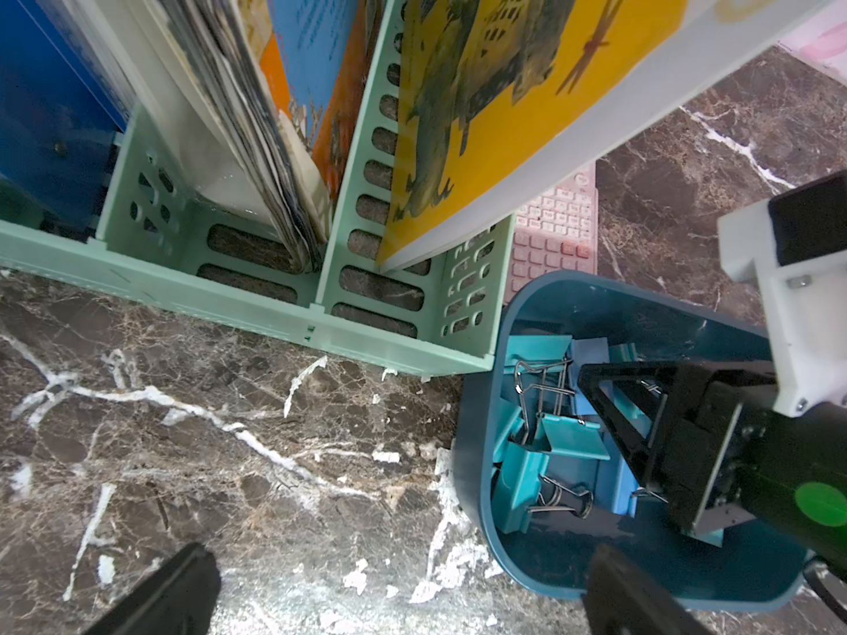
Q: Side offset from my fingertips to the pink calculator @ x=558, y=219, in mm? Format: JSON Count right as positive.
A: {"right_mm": 117}
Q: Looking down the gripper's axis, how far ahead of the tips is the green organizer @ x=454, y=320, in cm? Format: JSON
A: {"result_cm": 14.9}
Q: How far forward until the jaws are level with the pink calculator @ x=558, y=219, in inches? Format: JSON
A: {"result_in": 9.0}
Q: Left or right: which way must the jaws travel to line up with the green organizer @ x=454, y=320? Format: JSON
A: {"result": "right"}
